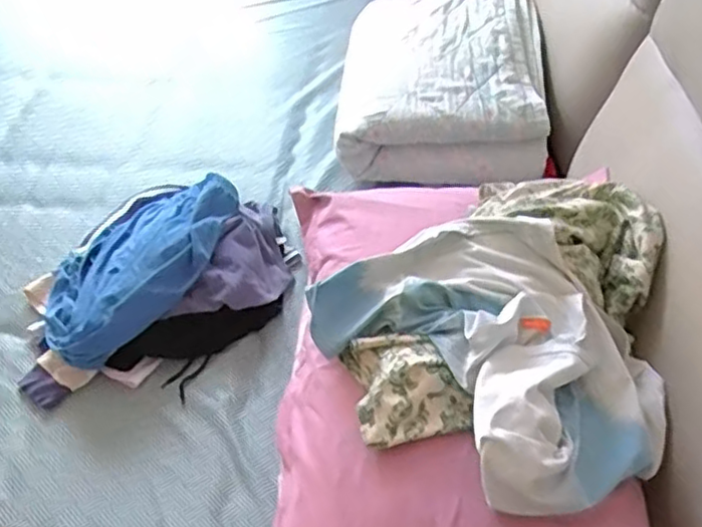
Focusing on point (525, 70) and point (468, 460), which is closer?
point (468, 460)

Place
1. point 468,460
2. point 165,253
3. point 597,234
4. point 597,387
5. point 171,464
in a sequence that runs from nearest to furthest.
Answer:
point 468,460 < point 597,387 < point 597,234 < point 171,464 < point 165,253

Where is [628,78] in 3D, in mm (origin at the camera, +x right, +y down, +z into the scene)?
(459, -307, 1132)

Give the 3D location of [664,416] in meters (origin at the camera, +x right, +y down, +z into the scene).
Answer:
(0.368, 0.179, 0.803)

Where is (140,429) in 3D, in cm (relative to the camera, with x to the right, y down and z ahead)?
(-33.9, 26.6, 106.6)

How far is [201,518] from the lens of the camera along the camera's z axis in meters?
0.95

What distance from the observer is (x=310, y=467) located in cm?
74.9

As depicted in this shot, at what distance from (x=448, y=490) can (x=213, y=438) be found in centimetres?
48.4

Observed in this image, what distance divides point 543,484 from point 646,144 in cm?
59.7

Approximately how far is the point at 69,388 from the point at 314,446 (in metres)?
0.52

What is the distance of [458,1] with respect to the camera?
1.49 m

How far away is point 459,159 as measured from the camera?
1339mm

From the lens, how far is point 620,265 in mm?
892

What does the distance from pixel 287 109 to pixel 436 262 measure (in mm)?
893

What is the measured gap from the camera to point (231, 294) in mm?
1139

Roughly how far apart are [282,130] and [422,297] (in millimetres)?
907

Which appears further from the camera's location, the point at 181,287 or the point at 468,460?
the point at 181,287

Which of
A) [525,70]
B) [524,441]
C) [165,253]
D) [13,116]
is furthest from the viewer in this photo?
[13,116]

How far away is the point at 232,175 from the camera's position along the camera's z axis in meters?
1.47

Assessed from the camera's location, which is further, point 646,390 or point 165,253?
point 165,253

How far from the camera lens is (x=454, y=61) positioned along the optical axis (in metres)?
1.36

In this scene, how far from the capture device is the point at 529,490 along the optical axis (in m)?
0.61

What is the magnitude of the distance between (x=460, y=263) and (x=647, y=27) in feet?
1.96
